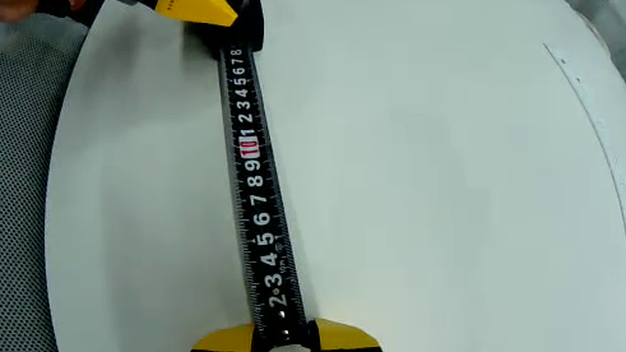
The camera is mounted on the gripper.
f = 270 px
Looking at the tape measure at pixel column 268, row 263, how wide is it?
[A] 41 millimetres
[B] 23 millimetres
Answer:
B
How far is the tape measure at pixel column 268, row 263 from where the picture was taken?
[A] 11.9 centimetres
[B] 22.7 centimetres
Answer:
A
